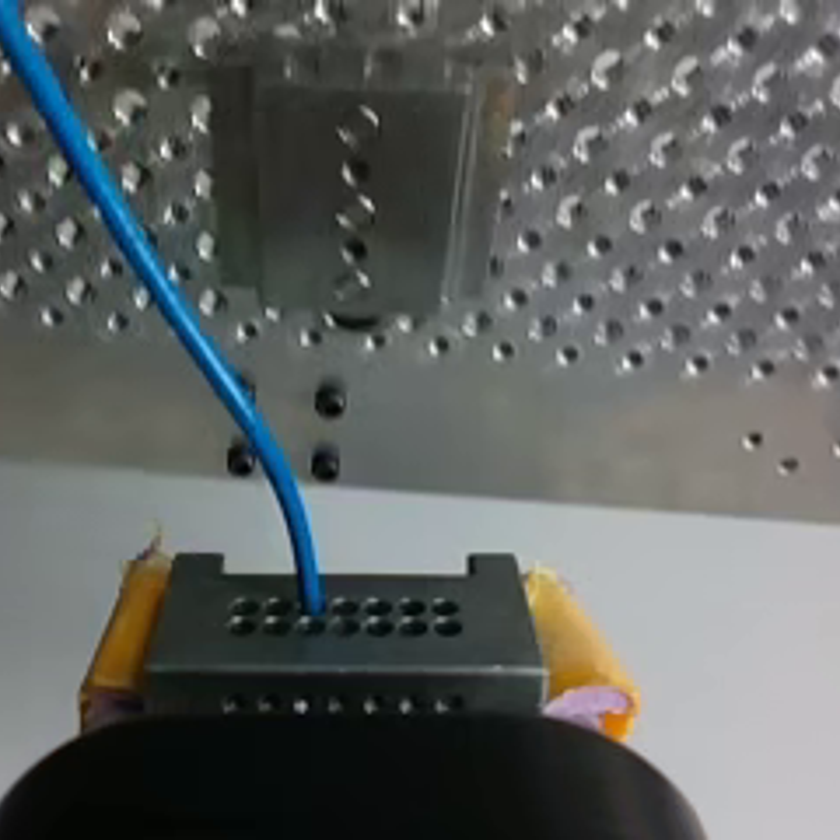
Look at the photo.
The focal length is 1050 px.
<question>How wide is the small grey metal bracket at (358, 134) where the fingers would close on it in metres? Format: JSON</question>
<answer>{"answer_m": 0.043}</answer>
